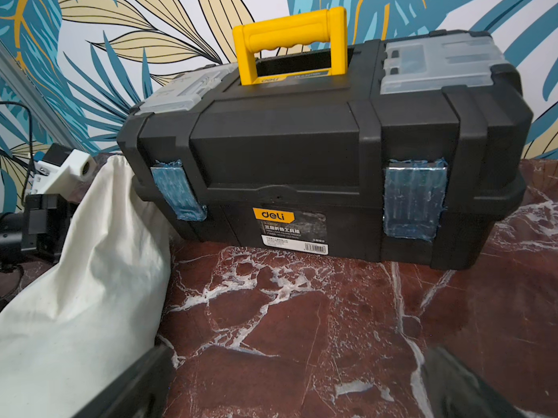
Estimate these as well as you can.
left or right to line up w/ the cloth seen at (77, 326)?
=> left
Before approaching the toolbox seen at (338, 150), how far must I move horizontally and vertically to be lined up? Answer in meters. Count right and up as positive.
=> (0.035, 0.025)
With 0.07 metres more along my pointing direction, would I still be short of the toolbox?
=> yes
Still short of the cloth after the jaws advance 0.093 metres straight ahead?
=> yes
